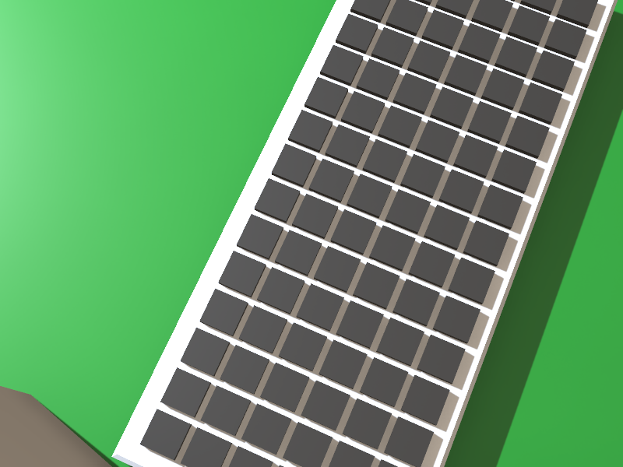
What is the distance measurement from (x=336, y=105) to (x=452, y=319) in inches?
4.51

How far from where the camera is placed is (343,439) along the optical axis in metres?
0.33

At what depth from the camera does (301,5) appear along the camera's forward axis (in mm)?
410

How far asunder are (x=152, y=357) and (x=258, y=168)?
0.10m

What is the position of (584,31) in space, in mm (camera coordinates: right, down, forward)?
(134, -99, 386)

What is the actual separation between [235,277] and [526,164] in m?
0.14

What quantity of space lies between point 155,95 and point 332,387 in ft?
0.56

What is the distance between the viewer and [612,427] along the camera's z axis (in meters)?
0.35

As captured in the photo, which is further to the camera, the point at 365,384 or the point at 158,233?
the point at 158,233

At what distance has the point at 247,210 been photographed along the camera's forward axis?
36.2 centimetres

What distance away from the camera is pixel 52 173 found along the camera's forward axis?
383 mm

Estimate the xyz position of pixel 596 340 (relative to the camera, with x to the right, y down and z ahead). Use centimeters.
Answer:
(13.0, 4.9, 35.8)

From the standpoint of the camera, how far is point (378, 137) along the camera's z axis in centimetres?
37.3

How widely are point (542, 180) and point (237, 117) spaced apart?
0.15 m

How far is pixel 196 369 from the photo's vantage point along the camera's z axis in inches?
13.43

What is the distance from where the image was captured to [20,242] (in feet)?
1.22

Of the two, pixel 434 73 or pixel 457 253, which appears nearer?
pixel 457 253

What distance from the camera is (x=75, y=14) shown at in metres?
0.41

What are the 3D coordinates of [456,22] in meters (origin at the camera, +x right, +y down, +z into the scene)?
(0.072, -0.104, 0.387)

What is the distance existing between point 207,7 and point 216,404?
206 millimetres

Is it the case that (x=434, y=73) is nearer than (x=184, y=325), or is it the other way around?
(x=184, y=325)
